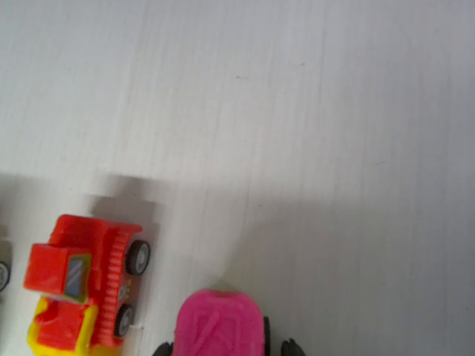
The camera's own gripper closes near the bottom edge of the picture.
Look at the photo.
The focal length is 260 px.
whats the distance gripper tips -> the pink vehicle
Roughly 3.1 cm.

